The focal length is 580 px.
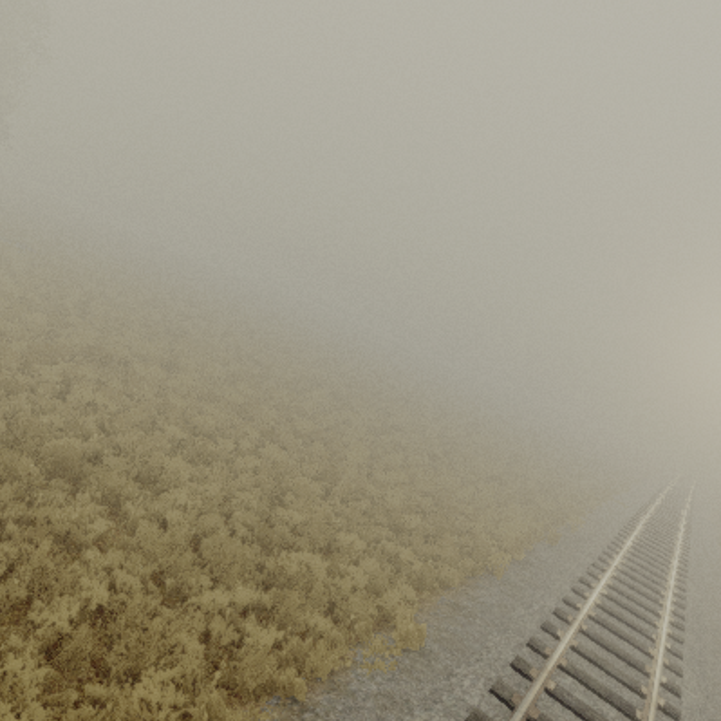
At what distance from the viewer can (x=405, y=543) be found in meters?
13.5

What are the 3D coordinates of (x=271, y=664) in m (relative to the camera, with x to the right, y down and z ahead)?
(-1.14, 3.87, 7.35)

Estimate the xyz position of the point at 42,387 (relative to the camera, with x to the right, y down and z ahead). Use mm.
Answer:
(-7185, 616, 12805)

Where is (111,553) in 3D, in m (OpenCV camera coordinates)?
(-3.52, 2.72, 8.02)

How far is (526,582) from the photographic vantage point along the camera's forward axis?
1360cm

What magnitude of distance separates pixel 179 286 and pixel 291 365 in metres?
14.5

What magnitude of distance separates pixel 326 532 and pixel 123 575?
4754mm

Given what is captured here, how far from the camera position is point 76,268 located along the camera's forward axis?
28.9 metres

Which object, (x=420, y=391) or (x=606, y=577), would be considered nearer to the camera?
(x=606, y=577)

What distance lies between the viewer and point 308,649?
796cm

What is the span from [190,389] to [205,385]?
2.36 feet

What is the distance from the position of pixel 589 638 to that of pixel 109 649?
9.16 m

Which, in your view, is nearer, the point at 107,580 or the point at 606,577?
the point at 107,580

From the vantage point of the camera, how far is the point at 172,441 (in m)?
13.2

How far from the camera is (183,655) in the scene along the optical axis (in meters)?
6.68

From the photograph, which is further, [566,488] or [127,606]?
[566,488]

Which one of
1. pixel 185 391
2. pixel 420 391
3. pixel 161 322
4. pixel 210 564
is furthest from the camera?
pixel 420 391

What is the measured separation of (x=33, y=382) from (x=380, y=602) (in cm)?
895

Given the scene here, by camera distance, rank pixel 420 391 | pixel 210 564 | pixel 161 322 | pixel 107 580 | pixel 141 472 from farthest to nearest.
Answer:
pixel 420 391
pixel 161 322
pixel 141 472
pixel 210 564
pixel 107 580

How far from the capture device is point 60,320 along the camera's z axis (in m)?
18.6

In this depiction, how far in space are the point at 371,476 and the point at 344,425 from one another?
3733 millimetres
